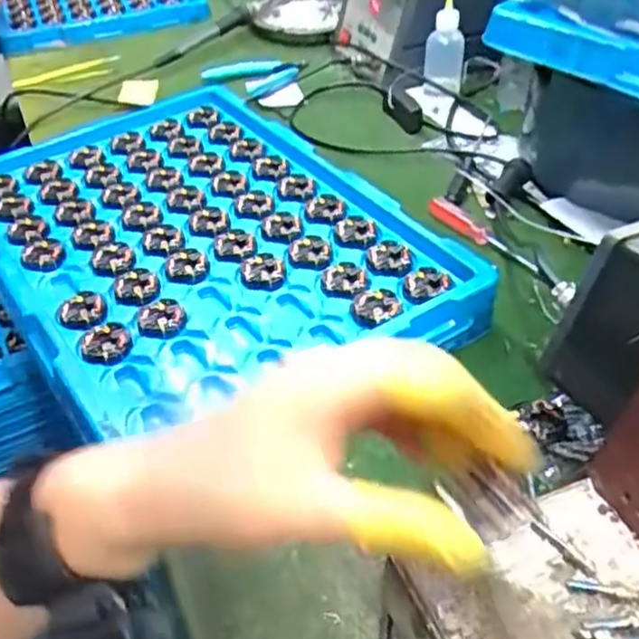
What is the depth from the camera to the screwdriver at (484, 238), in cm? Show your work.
Opposite edges: (430, 201), (555, 285)
Physical size across the view ≈ 11.4 cm
Size in pixels = √((555 - 430)² + (285 - 201)²) = 151 px
Focal length ≈ 700 px
Distance = focal length × physical size / size in pixels = 700 × 11.4 / 151 = 52.8 cm
